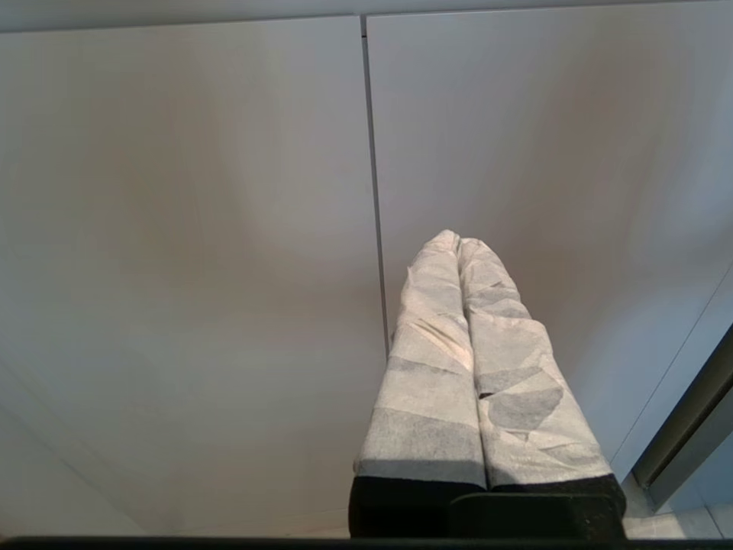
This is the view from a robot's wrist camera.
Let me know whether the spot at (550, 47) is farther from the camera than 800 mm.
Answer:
no
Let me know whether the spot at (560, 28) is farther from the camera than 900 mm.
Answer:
no
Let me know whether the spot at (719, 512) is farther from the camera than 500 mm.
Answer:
yes
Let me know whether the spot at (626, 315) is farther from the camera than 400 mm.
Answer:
yes
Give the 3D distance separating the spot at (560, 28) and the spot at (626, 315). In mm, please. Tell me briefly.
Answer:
Approximately 407 mm.
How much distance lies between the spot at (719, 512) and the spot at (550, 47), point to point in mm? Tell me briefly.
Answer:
They're about 1236 mm apart.
